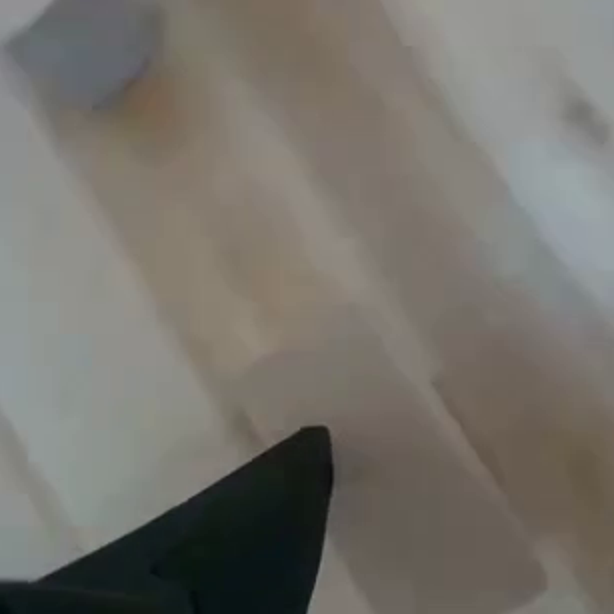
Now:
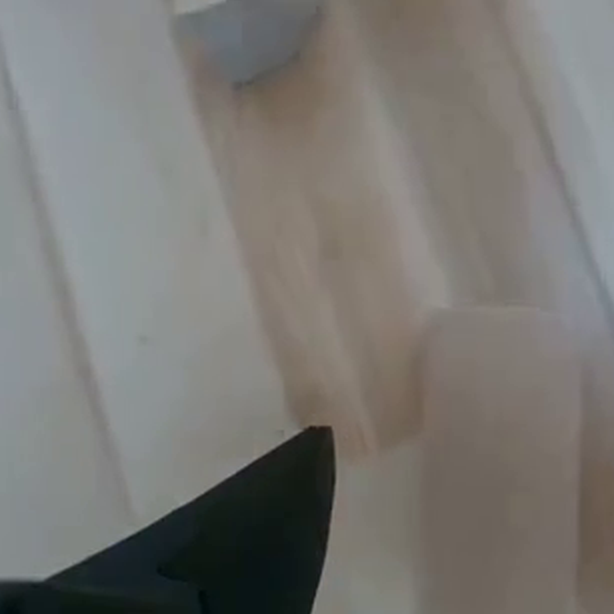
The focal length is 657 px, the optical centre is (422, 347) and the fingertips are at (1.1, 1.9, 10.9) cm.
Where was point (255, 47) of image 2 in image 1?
[93, 62]
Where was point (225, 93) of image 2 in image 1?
[79, 117]
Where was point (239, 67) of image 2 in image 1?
[83, 91]
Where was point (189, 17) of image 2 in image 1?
[8, 46]
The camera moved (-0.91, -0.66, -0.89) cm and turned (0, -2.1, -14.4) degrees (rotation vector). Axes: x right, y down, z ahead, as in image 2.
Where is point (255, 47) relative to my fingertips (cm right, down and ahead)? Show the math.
Match in image 1: (93, 62)
Lens distortion: small
With the camera's turn undone = (93, 62) rotated by (0, 2.1, 14.4) degrees = (202, -2)
Shift in x = 202 − 255 = -53 px
Pixels from centre = 202 − 422 = -220 px
Depth = (focal length × move right − pixels from centre × move ahead) ÷ shift = (657 × (-0.91) − (-220) × (-0.89)) ÷ (-53) = (-597.87 − 195.8) ÷ (-53) = -793.67 ÷ (-53) = 15.0 cm
Right of the camera = (x − centre x) × depth ÷ focal length = (255 − 422) × 15.0 ÷ 657 = -3.8 cm
Down from the camera = (y − centre y) × depth ÷ focal length = (47 − 347) × 15.0 ÷ 657 = -6.8 cm
From the fingertips = (right, down, depth) − fingertips = (-3.8, -6.8, 15.0) − (1.1, 1.9, 10.9) = (-4.9, -8.7, 4.1) cm
Would the fingertips close on that exact spot? no
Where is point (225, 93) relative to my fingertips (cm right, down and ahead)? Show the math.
Match in image 1: (79, 117)
Lens distortion: small
With the camera's turn undone = (79, 117) rotated by (0, 2.1, 14.4) degrees = (175, 47)
Shift in x = 175 − 225 = -50 px
Pixels from centre = 175 − 422 = -247 px
Depth = (focal length × move right − pixels from centre × move ahead) ÷ shift = (657 × (-0.91) − (-247) × (-0.89)) ÷ (-50) = (-597.87 − 219.83) ÷ (-50) = -817.7 ÷ (-50) = 16.4 cm
Right of the camera = (x − centre x) × depth ÷ focal length = (225 − 422) × 16.4 ÷ 657 = -4.9 cm
Down from the camera = (y − centre y) × depth ÷ focal length = (93 − 347) × 16.4 ÷ 657 = -6.3 cm
From the fingertips = (right, down, depth) − fingertips = (-4.9, -6.3, 16.4) − (1.1, 1.9, 10.9) = (-6.0, -8.2, 5.5) cm
Would the fingertips close on that exact spot? no
